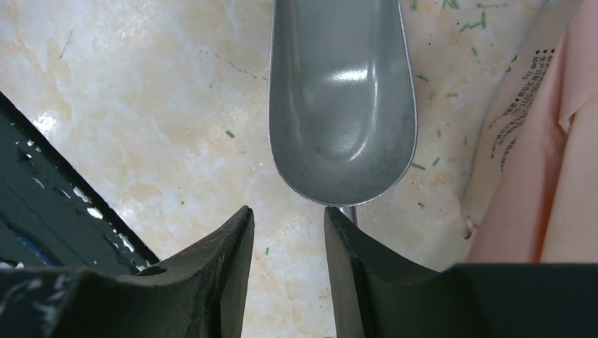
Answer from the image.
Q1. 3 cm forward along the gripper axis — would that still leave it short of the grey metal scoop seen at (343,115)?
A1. yes

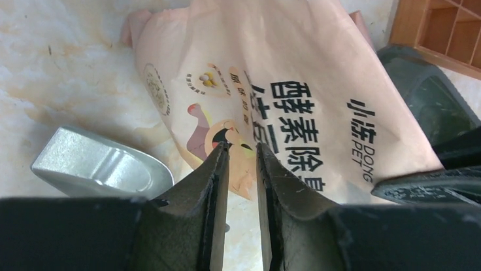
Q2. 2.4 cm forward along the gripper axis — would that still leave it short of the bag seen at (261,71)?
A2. yes

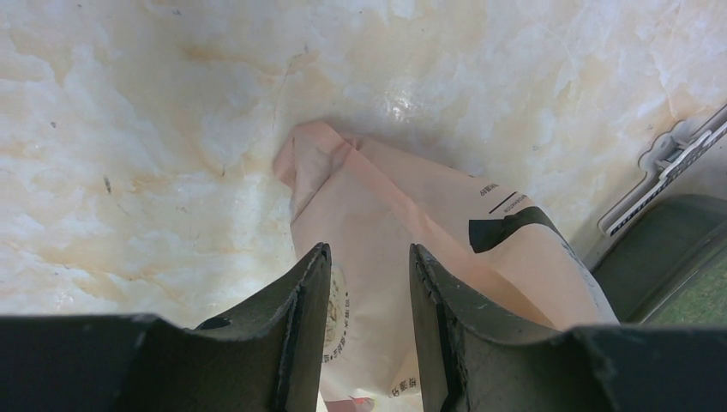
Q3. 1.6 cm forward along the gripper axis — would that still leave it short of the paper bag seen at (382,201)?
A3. yes

